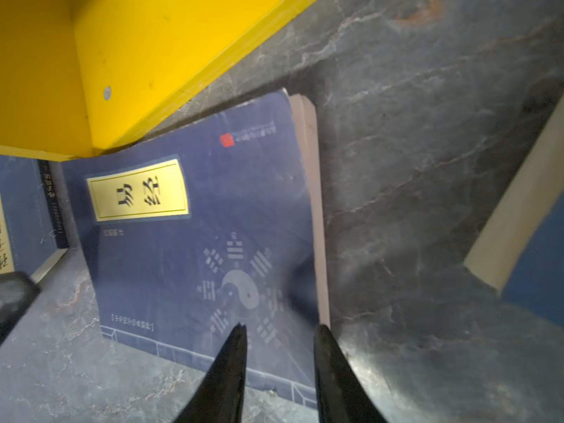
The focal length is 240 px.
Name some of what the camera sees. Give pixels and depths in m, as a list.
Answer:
- yellow title label [139,190]: 0.151 m

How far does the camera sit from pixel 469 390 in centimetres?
9.0

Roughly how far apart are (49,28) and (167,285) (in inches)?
8.25

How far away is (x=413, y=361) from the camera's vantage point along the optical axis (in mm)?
99

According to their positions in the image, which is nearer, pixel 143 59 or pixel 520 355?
pixel 520 355

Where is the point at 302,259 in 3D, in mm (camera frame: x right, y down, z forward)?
(9, 19, 103)

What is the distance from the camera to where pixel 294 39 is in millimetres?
118

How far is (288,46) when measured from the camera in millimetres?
120

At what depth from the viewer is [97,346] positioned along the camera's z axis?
0.691ft

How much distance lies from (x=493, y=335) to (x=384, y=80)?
10.0 centimetres

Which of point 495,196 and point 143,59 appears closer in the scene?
point 495,196

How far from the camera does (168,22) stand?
0.467 feet

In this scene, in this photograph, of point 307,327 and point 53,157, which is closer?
point 307,327

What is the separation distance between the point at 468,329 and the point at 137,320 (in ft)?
0.615

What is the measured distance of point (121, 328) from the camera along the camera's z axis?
6.90 inches

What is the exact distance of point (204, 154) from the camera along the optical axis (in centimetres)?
12.0

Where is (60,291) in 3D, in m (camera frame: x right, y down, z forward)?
(-0.226, 0.076, 0.242)

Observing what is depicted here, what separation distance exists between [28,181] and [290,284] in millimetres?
312
